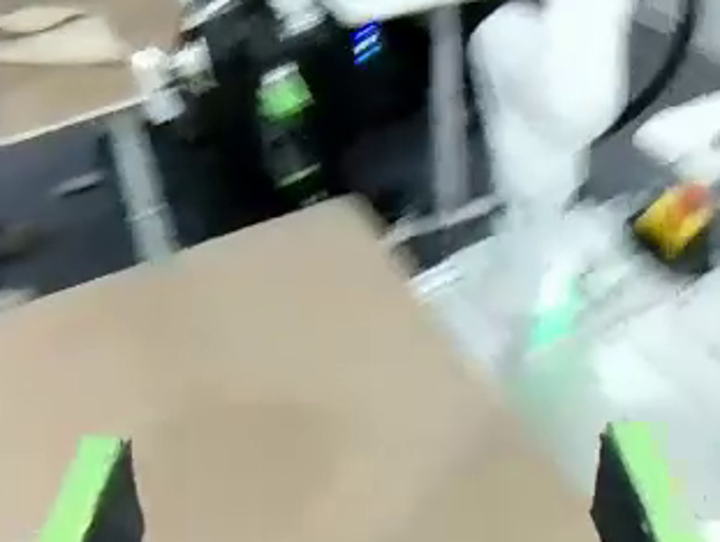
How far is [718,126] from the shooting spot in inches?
54.95

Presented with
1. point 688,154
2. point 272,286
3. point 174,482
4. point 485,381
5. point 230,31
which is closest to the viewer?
point 230,31

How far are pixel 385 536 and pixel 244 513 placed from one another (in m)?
0.142

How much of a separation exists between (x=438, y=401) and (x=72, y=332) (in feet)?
1.596

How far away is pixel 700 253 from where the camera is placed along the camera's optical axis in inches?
47.87

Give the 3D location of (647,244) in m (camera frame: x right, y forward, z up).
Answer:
(0.441, 1.236, 0.037)

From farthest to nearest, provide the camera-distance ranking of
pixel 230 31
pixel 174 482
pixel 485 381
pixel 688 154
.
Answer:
pixel 688 154 → pixel 485 381 → pixel 174 482 → pixel 230 31

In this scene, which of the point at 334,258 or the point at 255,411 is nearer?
the point at 255,411

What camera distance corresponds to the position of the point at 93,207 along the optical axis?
9.963ft

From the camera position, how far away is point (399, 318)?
1.001m

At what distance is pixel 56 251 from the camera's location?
284.1 centimetres

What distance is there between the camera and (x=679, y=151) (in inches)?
53.45

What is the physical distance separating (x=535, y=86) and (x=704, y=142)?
0.576 m

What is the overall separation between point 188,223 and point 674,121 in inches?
68.06

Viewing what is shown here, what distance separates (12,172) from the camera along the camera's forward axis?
3.327 m

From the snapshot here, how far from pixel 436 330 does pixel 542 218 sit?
0.223 meters

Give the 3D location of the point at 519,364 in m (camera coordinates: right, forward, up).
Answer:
(0.213, 1.105, -0.127)

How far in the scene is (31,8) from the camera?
2478 millimetres

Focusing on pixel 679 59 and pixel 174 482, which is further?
pixel 679 59

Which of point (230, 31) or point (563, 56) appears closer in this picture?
point (230, 31)

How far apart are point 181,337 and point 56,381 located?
0.166 m

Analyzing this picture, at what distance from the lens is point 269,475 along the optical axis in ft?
2.737

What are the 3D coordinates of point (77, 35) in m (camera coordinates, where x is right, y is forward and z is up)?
(-0.794, 2.187, 0.649)
